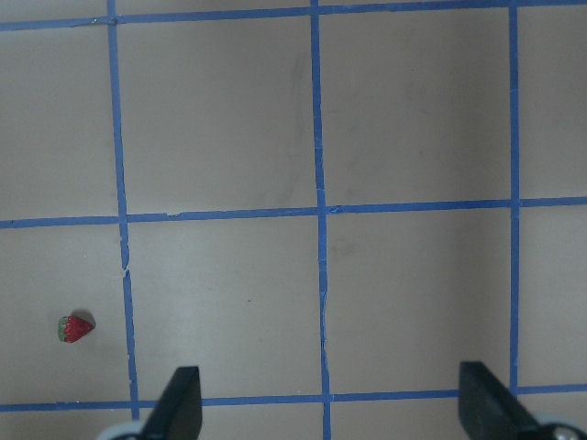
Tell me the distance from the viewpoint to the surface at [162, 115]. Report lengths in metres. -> 0.515 metres
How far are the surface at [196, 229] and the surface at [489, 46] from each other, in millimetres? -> 416 millimetres
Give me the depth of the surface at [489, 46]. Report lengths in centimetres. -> 50.7 centimetres
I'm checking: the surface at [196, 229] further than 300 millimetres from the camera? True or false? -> true
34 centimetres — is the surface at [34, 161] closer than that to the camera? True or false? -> false
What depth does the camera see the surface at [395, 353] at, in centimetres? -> 53.8 centimetres
